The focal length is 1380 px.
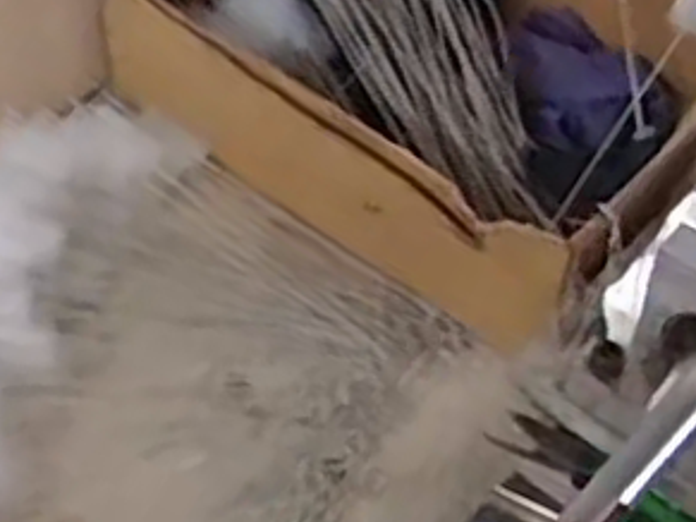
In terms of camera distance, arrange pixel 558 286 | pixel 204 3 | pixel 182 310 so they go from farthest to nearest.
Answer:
pixel 204 3
pixel 182 310
pixel 558 286

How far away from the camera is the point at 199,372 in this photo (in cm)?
59.9

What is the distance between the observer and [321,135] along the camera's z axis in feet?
1.959

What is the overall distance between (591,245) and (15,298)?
24.3cm

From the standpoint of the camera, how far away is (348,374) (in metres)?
0.606

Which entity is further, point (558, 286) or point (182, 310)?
point (182, 310)

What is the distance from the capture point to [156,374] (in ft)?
1.950

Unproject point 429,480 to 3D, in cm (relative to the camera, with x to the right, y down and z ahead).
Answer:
(3.4, 9.1, 58.4)

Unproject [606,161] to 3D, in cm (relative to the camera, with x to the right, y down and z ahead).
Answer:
(12.1, -4.6, 64.1)

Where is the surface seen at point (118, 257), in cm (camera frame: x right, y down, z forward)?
(-10.0, -0.2, 60.5)

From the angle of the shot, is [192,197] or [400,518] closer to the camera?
[400,518]

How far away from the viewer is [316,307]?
61.7 cm

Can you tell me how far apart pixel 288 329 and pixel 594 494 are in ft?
0.748

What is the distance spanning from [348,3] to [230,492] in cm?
23.2

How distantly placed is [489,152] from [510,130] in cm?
1.8

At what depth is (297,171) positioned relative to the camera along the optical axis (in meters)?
0.634

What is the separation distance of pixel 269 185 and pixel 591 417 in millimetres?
219

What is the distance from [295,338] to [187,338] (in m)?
0.047

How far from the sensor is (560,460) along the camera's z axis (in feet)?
1.773

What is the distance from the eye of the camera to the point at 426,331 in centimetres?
62.2

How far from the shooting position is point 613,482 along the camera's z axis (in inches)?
16.37

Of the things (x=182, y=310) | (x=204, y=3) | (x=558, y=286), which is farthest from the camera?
(x=204, y=3)
